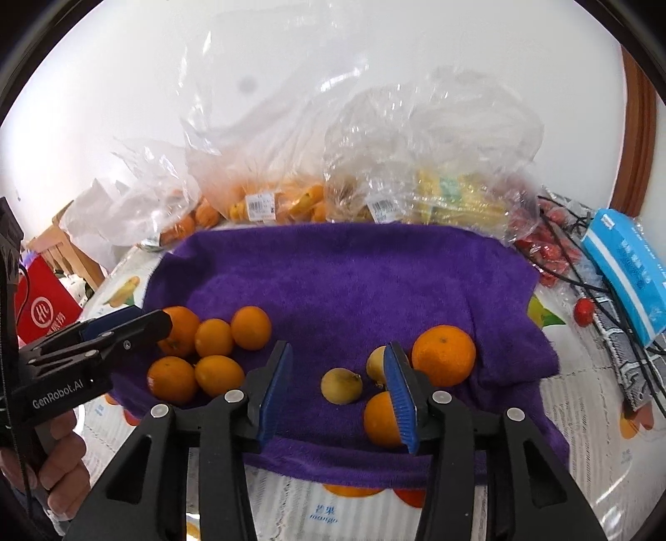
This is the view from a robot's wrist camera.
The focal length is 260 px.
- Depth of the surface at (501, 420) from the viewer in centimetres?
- Roughly 6.2 centimeters.
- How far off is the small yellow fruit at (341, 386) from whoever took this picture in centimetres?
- It's 14.8 centimeters away.
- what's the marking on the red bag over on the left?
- it has a white bullseye-style circle logo on it.
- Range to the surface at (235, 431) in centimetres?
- Depth: 6.2 centimeters.
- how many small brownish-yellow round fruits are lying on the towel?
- two of them
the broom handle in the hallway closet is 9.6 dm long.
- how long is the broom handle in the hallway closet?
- the broom handle is 9.6 dm long.
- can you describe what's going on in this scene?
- a purple towel is spread on a table with some orange fruits and a couple of small brownish-yellow ones on it. clear plastic bags of produce sit along the back against a white wall, and black grippers with blue tips reach in from the front.
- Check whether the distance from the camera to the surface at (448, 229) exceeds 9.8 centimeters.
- Yes.
